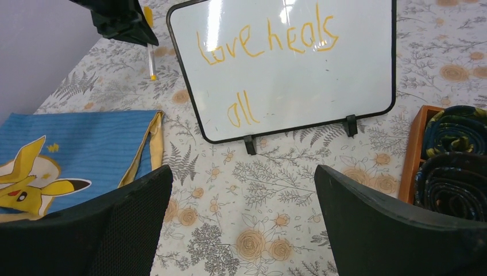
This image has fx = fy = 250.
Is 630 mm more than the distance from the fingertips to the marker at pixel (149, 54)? yep
